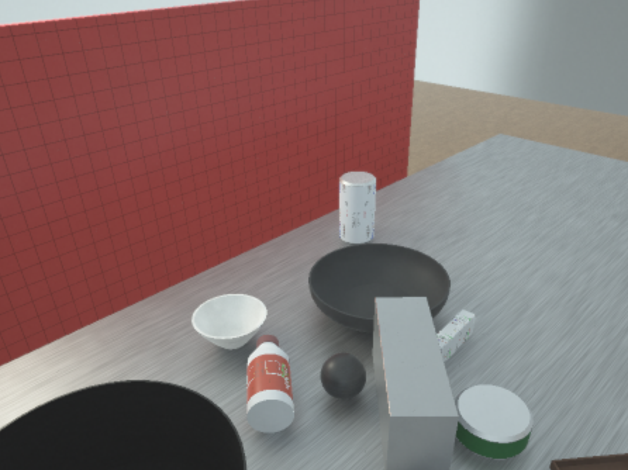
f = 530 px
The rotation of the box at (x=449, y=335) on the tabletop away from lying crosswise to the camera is 49 degrees.
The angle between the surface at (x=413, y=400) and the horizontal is 0 degrees.
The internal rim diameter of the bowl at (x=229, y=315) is 97 mm.
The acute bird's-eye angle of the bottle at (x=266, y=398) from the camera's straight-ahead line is 5 degrees.
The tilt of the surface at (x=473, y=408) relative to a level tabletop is 0 degrees.
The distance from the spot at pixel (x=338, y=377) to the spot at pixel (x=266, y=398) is 90 mm.
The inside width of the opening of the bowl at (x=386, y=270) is 204 mm.
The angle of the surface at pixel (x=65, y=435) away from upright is 0 degrees.
